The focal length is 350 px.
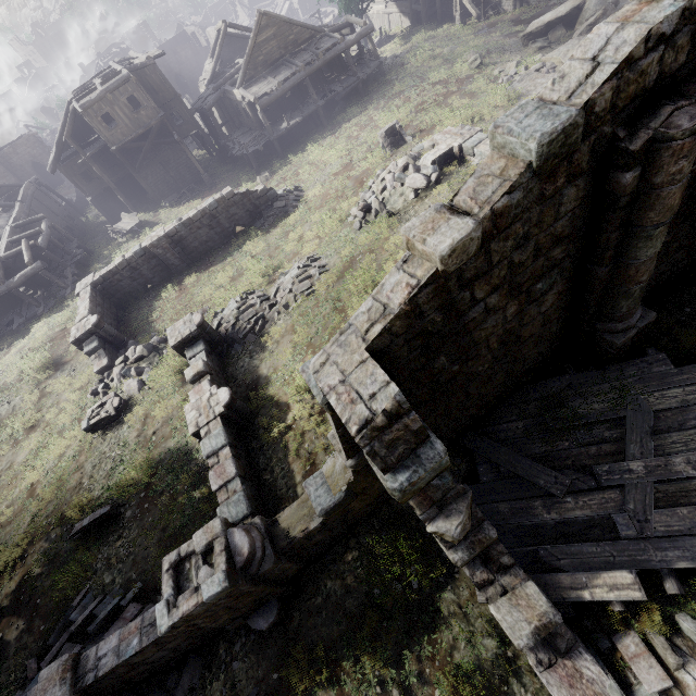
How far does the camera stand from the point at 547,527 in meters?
6.20

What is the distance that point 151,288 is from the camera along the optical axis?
2220cm

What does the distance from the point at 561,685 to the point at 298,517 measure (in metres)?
4.81

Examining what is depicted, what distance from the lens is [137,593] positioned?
31.3ft

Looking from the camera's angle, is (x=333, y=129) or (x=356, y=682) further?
(x=333, y=129)

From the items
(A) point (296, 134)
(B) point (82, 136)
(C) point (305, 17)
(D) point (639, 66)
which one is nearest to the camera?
(D) point (639, 66)

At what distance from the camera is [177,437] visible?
12.9 metres

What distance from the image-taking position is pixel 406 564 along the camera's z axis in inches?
283

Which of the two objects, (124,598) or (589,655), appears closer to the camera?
(589,655)

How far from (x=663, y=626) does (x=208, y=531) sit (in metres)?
7.49

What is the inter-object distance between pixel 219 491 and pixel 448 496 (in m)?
6.89

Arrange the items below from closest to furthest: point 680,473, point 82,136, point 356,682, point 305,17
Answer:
1. point 680,473
2. point 356,682
3. point 82,136
4. point 305,17

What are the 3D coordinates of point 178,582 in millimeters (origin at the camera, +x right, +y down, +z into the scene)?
(-3159, 4377, 6500)

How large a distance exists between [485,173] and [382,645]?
27.0 ft

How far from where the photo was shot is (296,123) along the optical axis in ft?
92.6

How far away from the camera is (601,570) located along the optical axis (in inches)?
217

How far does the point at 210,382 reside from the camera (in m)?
11.9

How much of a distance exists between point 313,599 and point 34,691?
5542 mm

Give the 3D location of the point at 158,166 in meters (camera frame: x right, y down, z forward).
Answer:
(-17.18, -16.39, 31.50)

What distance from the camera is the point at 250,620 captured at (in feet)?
23.7

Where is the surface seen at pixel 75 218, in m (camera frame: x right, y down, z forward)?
(-28.82, -13.75, 36.81)

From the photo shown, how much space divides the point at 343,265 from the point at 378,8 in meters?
44.5

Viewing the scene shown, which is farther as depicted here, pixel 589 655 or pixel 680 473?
pixel 680 473
